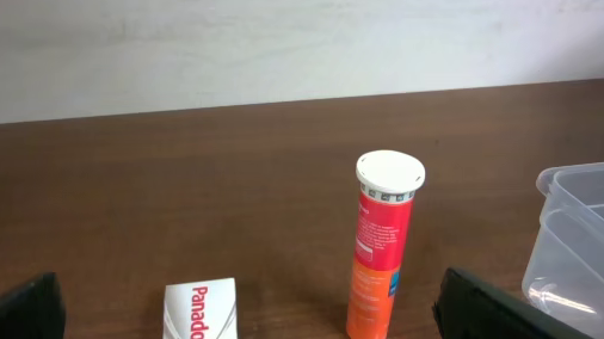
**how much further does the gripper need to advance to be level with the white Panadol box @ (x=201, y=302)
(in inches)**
4.7 inches

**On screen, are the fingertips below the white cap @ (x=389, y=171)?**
yes

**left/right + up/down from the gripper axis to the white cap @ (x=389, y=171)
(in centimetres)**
right 7.1 centimetres, down 2.4 centimetres

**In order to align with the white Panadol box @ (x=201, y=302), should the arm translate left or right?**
left

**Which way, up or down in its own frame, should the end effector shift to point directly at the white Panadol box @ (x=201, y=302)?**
down

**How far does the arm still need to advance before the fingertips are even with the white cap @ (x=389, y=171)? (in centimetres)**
10.5 centimetres

